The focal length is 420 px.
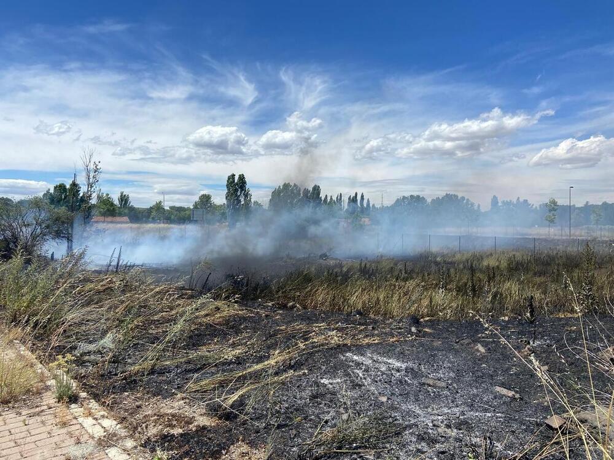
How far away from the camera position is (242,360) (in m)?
5.19

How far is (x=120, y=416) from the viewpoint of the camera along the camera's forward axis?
3.72 meters

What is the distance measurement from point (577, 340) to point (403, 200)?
59291 millimetres

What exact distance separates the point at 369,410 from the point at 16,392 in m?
3.31

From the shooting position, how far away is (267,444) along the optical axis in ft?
10.6

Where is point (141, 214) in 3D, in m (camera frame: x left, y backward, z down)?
(23.25, -59.09, -2.20)

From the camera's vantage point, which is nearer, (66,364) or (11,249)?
(66,364)

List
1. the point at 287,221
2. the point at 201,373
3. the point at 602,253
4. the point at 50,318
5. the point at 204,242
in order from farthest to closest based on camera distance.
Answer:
the point at 287,221 > the point at 204,242 > the point at 602,253 > the point at 50,318 > the point at 201,373

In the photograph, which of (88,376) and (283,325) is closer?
(88,376)

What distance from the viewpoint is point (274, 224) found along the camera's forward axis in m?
27.2

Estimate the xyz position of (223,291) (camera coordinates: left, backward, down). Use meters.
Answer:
(1.88, -9.41, 1.37)

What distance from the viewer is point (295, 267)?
55.4 ft

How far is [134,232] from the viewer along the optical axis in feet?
86.3

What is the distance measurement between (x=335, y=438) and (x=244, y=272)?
8789 millimetres

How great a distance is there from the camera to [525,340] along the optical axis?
593cm

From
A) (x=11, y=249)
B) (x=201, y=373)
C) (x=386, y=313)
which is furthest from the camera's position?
(x=11, y=249)

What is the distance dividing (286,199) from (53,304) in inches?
930

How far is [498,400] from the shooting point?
162 inches

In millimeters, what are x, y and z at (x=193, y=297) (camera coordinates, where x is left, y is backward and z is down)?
(2357, -8703, 1404)

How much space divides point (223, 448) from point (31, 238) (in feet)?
41.0

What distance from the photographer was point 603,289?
363 inches

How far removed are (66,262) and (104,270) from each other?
26.1 feet
